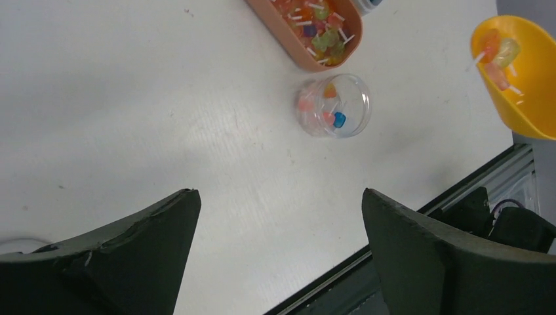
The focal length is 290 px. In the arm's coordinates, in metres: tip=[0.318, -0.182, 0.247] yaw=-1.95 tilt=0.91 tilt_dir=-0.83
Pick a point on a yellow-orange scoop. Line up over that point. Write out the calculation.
Yellow-orange scoop: pixel (526, 109)
Spot straight below the gripper: (191, 161)
Offset right in the image ~ 0.213 m
Offset up in the image ~ 0.052 m
Image right, in the arm's axes = (cos(yaw), sin(yaw)) = (cos(-1.95), sin(-1.95)) = (-0.370, -0.929)
Image up, in the arm's axes = (-sin(yaw), cos(yaw)) = (0.929, -0.370)
Move = offset right * image right + offset up * image up = 0.213 * (-0.370, -0.929) + 0.052 * (0.929, -0.370) = (-0.031, -0.217) m
New position = tip + move = (0.318, -0.182) + (-0.031, -0.217) = (0.287, -0.399) m
Distance to move = sqrt((-0.031)**2 + (-0.217)**2) = 0.219 m
Already lined up (within 0.02 m)? 0.219 >= 0.02, so no
